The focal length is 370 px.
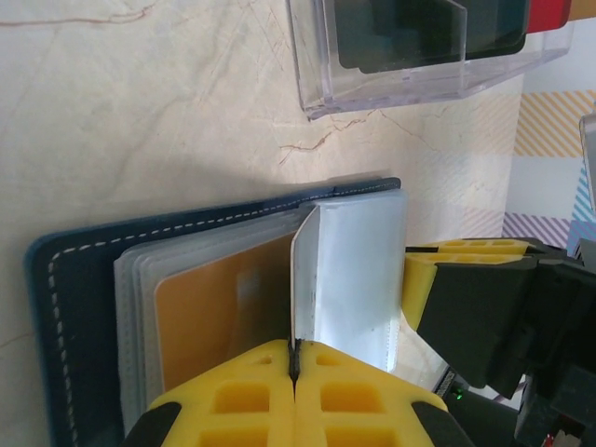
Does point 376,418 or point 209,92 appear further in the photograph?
point 209,92

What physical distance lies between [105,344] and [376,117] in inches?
5.44

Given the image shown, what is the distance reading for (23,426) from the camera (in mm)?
71

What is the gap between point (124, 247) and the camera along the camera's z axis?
0.261 ft

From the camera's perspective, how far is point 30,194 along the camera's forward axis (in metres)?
0.07

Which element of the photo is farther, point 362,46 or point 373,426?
point 362,46

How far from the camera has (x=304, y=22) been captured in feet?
0.38

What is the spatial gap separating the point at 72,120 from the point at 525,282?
161mm

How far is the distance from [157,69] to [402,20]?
0.248 feet

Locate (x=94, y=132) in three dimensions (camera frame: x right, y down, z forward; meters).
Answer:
(-0.040, -0.018, 0.073)

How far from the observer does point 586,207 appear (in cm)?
50.6

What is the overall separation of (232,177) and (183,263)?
0.100 ft

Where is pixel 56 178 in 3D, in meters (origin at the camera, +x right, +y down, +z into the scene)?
(-0.045, -0.009, 0.069)

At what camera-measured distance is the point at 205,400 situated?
0.06 meters

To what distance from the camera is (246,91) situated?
0.10 meters

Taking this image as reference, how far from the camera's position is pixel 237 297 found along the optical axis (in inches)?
3.88

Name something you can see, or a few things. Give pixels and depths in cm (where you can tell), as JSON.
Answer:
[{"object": "clear plastic stand", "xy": [419, 70]}, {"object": "orange credit card", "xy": [219, 308], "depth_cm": 9.3}]

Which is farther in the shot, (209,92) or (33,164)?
(209,92)
